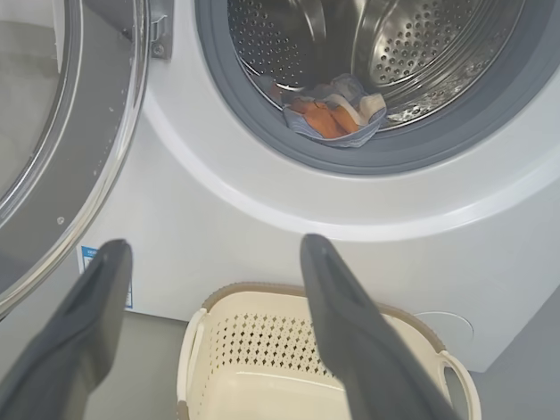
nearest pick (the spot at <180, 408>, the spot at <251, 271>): spot at <180, 408>
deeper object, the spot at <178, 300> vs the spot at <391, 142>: spot at <178, 300>
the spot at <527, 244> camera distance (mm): 497
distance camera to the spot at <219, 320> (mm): 530
